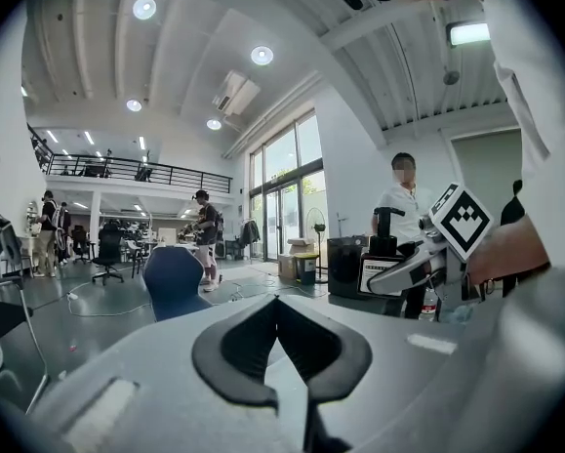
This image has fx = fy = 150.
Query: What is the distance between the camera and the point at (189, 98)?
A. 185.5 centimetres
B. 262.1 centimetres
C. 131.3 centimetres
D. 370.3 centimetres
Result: D.
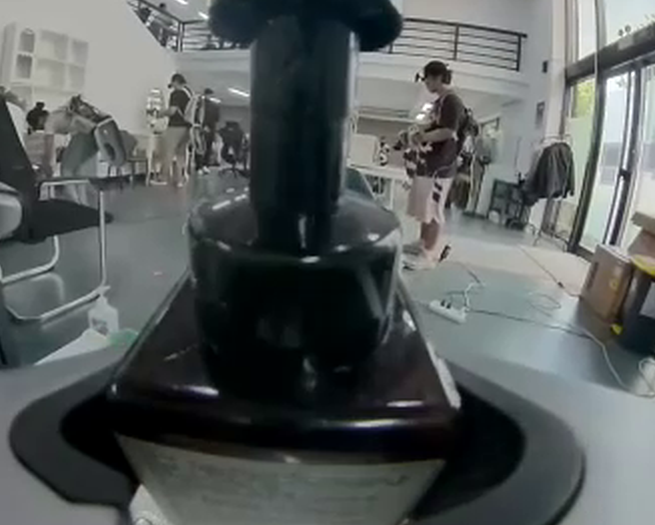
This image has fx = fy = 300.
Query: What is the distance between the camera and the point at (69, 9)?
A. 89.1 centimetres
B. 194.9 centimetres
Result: B.
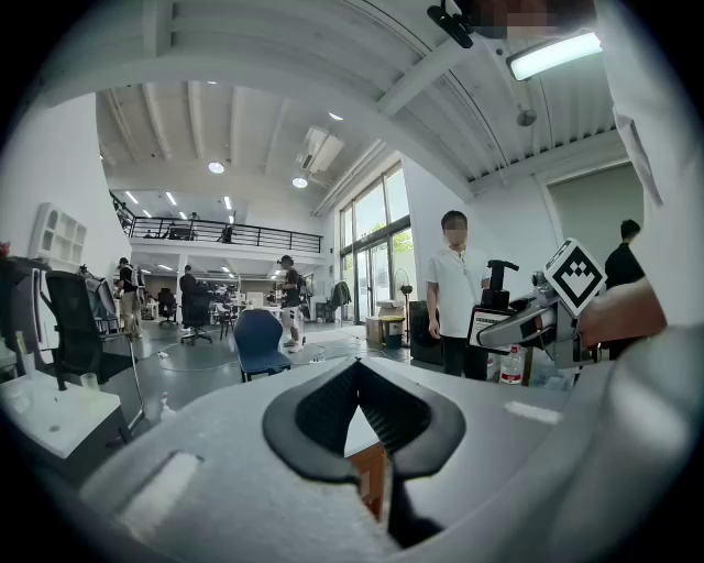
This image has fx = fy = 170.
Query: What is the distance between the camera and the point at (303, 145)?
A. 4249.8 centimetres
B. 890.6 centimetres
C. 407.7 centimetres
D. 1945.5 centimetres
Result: C.
